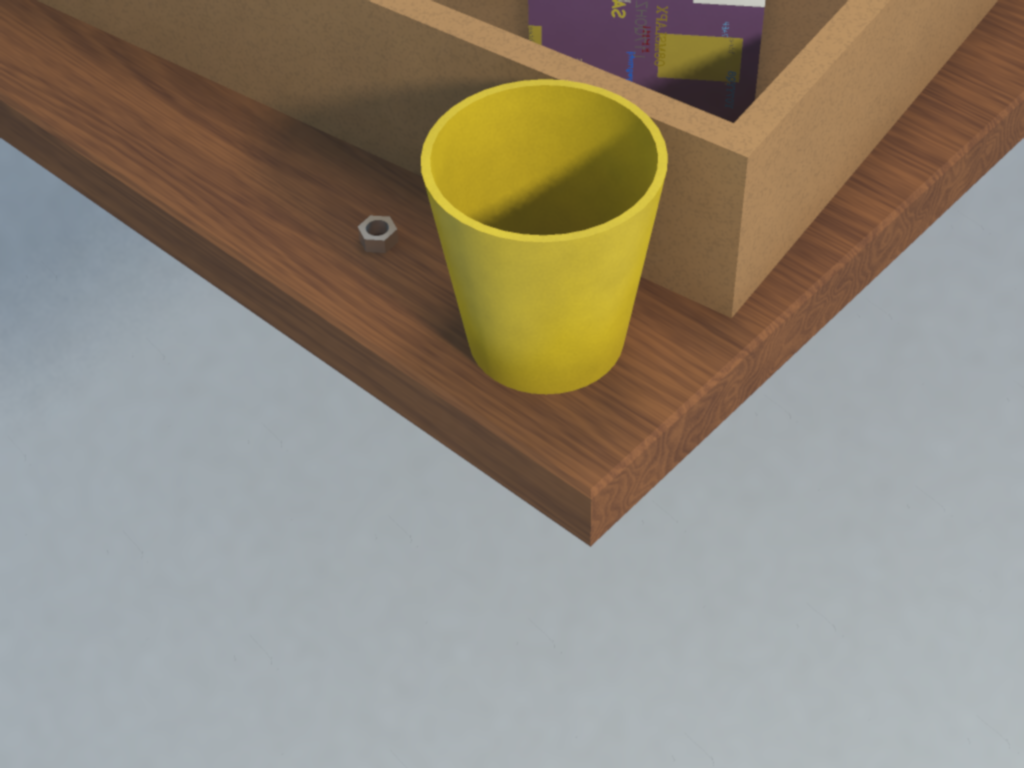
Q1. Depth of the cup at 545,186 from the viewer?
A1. ~0.603m

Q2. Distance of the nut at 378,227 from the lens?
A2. ~0.650m

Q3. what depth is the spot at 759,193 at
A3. ~0.587m

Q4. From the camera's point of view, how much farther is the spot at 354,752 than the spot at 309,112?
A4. ~0.625m

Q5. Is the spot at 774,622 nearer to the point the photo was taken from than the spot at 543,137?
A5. No

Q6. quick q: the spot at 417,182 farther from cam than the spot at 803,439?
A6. No

